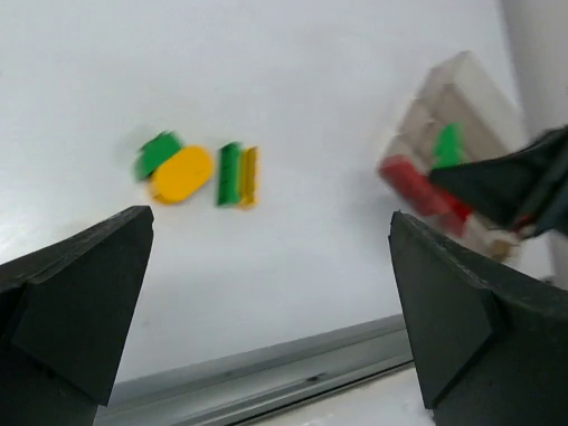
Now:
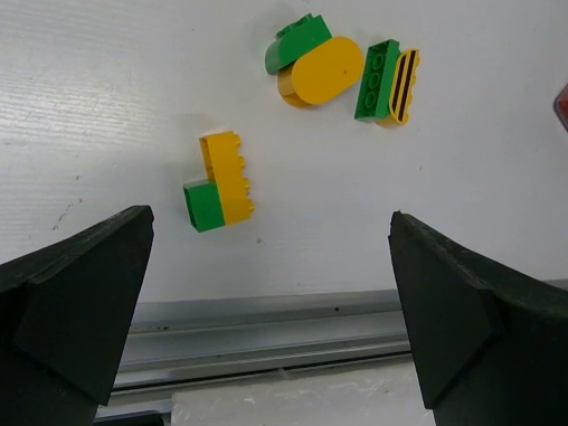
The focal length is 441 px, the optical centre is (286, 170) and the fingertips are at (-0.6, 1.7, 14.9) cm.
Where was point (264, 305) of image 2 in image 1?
[160, 383]
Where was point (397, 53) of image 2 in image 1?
[239, 151]
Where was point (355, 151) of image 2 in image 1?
[219, 233]
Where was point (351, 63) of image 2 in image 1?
[202, 165]
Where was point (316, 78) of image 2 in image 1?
[175, 180]
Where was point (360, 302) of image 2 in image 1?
[248, 363]
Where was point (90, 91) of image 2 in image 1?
out of view
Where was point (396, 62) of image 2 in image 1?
[239, 159]
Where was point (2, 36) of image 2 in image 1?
out of view
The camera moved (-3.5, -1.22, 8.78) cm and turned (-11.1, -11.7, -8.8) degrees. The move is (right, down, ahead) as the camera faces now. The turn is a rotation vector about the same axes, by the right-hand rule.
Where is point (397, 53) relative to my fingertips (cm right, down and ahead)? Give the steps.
Match in image 1: (239, 151)
Lens distortion: small
Corrected for the turn = (239, 151) rotated by (11.1, 11.7, 8.8) degrees = (340, 63)
Parallax in x = 340 − 397 = -57 px
Pixels from centre = 340 − 286 = 54 px
Depth = (focal length × move right − pixels from centre × move ahead) / parallax = (441 × (-3.5) − 54 × 8.78) / (-57) = (-1543.5 − 474.12) / (-57) = -2017.62 / (-57) = 35.4 cm
Right of the camera ≈ 9.0 cm
Down from the camera ≈ -9.5 cm
Offset = (right, down, depth) − fingertips = (9.0, -9.5, 35.4) − (-0.6, 1.7, 14.9) = (9.6, -11.2, 20.5) cm
Would the fingertips close on that exact spot? no
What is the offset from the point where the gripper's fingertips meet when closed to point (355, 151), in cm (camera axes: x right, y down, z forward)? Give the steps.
Match in image 1: (219, 233)
Lens distortion: small
Corrected for the turn = (219, 233) rotated by (11.1, 11.7, 8.8) degrees = (308, 143)
Parallax in x = 308 − 355 = -47 px
Pixels from centre = 308 − 286 = 22 px
Depth = (focal length × move right − pixels from centre × move ahead) / parallax = (441 × (-3.5) − 22 × 8.78) / (-47) = (-1543.5 − 193.16) / (-47) = -1736.66 / (-47) = 37.0 cm
Right of the camera = (x − centre x) × depth / focal length = (355 − 286) × 37.0 / 441 = 5.8 cm
Down from the camera = (y − centre y) × depth / focal length = (151 − 170) × 37.0 / 441 = -1.6 cm
Offset = (right, down, depth) − fingertips = (5.8, -1.6, 37.0) − (-0.6, 1.7, 14.9) = (6.4, -3.3, 22.1) cm
Would the fingertips close on that exact spot? no
